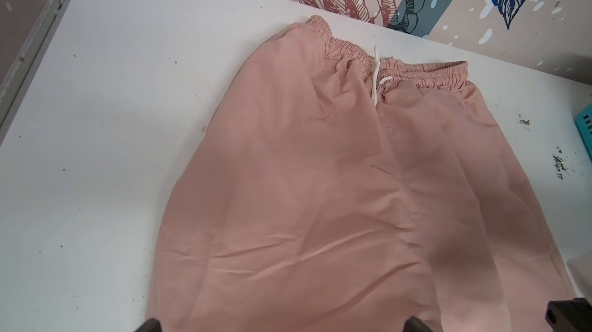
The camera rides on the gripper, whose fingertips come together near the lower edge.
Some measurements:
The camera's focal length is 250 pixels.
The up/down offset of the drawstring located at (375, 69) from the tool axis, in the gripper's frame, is 7 cm up.
